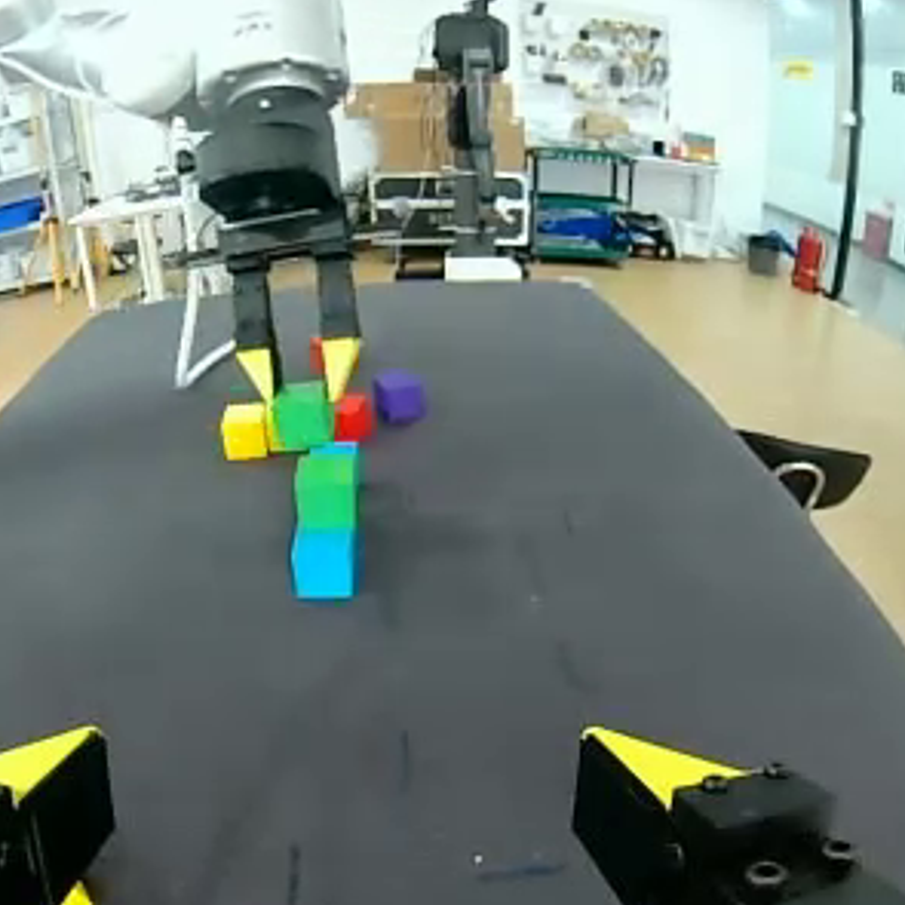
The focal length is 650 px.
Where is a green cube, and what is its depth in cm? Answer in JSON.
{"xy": [329, 473], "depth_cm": 34.3}
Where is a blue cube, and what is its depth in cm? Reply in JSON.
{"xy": [323, 550], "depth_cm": 33.7}
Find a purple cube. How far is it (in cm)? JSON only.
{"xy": [397, 394], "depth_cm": 49.7}
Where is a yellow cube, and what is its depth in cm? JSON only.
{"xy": [246, 443], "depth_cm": 46.9}
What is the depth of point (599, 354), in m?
0.617
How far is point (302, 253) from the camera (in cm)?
35.6
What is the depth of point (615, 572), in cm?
35.3
